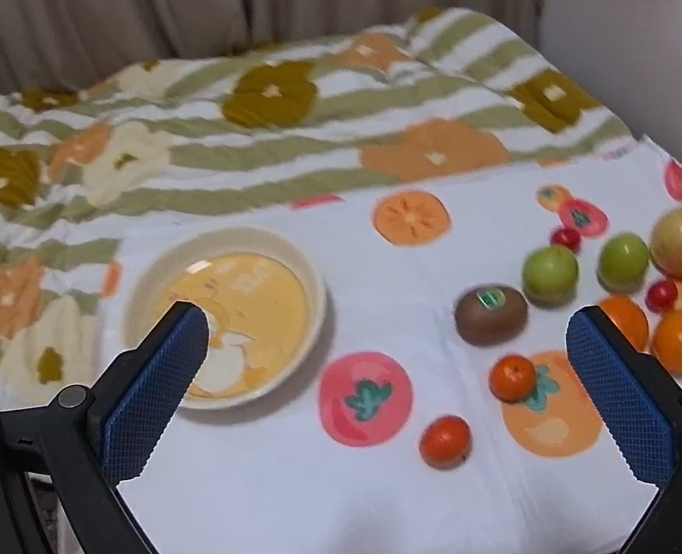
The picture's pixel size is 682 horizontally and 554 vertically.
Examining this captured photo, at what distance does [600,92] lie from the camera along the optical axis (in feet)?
3.356

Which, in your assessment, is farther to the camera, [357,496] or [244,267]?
[244,267]

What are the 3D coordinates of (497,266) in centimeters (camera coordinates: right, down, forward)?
(15.1, -0.7, 39.4)

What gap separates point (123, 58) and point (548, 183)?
4.506ft

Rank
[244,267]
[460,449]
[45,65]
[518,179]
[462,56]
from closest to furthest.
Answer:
[460,449]
[244,267]
[518,179]
[462,56]
[45,65]

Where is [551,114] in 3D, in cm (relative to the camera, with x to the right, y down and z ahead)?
(47.2, -35.0, 81.6)

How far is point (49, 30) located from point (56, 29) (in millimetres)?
32

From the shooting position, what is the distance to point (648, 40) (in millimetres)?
741

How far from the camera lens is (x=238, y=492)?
294 millimetres

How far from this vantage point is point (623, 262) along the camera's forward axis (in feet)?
1.064

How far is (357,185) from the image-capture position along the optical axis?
749 mm

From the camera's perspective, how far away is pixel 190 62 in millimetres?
1090

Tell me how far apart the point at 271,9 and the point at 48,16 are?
2.721 feet

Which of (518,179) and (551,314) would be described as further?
(518,179)

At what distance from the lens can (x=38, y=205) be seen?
83.1 centimetres

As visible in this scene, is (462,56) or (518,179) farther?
(462,56)

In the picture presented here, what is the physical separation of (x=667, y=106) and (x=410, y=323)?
0.957 metres

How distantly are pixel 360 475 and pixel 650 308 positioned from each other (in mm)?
298

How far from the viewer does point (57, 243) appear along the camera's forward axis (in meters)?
0.771

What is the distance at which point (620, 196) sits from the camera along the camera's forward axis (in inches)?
16.66

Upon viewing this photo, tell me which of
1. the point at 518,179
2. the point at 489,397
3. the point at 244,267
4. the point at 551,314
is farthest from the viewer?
the point at 518,179

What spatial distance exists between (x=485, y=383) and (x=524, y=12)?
1418mm

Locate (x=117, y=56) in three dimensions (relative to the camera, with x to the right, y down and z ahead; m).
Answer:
(-0.797, -0.697, 1.173)
